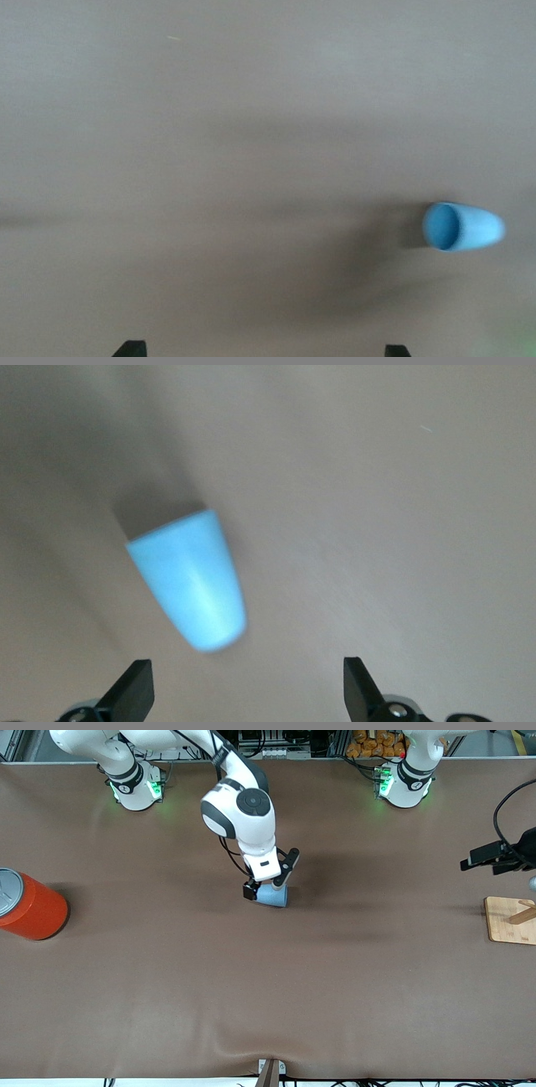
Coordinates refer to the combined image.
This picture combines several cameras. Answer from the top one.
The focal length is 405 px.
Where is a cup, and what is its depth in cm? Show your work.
Pixel: (462, 228)
Opposite edges: (464, 205), (464, 250)
Span in pixels = 250 - 205 = 45 px
Physical span ≈ 7.1 cm
Distance from the camera = focal length · physical span / span in pixels = 405 · 7.1 / 45 = 63.9 cm
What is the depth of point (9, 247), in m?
0.478
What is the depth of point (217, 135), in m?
0.521
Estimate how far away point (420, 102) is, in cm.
60.5
